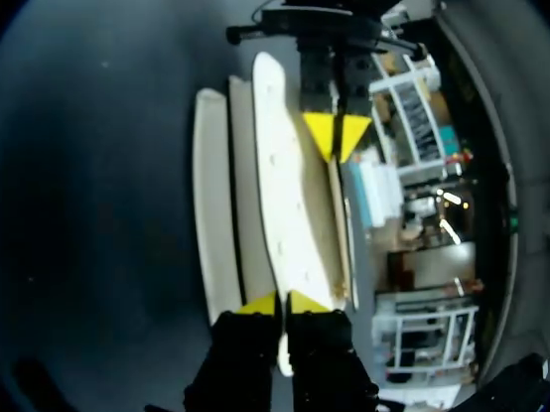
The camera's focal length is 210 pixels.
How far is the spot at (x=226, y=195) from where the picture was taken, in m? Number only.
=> 0.148
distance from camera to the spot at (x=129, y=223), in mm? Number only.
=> 94
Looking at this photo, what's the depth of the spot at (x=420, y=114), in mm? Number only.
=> 1984
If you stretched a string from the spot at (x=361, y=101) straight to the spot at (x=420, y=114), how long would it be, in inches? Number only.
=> 108.6
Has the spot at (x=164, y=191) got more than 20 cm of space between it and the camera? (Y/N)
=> N
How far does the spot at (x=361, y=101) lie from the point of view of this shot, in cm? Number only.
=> 12.6
